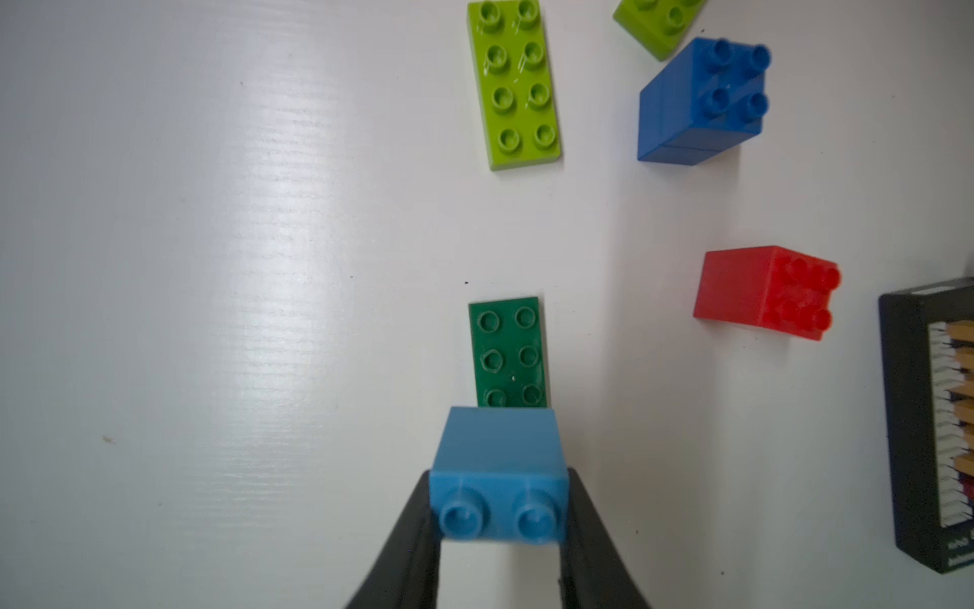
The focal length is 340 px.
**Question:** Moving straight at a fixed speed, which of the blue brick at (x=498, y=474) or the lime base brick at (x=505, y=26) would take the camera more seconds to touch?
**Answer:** The lime base brick

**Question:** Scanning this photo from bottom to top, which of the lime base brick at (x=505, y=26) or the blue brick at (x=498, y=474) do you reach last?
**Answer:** The lime base brick

